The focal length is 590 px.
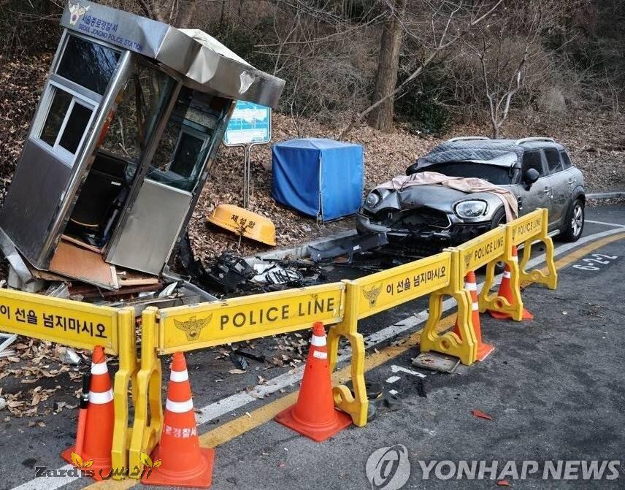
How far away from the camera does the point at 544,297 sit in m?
7.39

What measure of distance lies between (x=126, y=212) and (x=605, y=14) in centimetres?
2705

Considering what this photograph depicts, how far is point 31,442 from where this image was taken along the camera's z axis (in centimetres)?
387

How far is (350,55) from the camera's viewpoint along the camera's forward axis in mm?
17062

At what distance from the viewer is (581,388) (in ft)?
16.2

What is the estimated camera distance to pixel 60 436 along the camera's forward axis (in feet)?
13.0

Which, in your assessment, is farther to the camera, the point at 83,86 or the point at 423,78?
the point at 423,78

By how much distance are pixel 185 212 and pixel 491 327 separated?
3590mm

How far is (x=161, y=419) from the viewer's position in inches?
154

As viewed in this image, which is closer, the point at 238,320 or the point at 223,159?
the point at 238,320

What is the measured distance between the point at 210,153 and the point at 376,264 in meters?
2.80

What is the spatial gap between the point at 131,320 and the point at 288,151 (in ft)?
24.5

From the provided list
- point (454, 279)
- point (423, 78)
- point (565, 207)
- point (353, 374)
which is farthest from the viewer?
point (423, 78)

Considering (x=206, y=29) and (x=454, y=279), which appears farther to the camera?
(x=206, y=29)

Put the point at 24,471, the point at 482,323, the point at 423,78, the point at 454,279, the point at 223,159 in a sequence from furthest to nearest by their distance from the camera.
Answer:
the point at 423,78
the point at 223,159
the point at 482,323
the point at 454,279
the point at 24,471

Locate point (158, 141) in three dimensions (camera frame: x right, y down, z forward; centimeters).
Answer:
(-162, -109, 618)

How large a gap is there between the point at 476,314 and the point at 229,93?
314cm

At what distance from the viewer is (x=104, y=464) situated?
3.58 metres

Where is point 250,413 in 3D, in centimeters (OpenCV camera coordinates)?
(-46, 125, 438)

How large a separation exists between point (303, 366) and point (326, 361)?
1.13 meters

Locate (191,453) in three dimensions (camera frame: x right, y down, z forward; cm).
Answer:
(-73, 126, 358)

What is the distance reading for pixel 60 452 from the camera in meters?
3.78

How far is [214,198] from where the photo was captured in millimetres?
10375
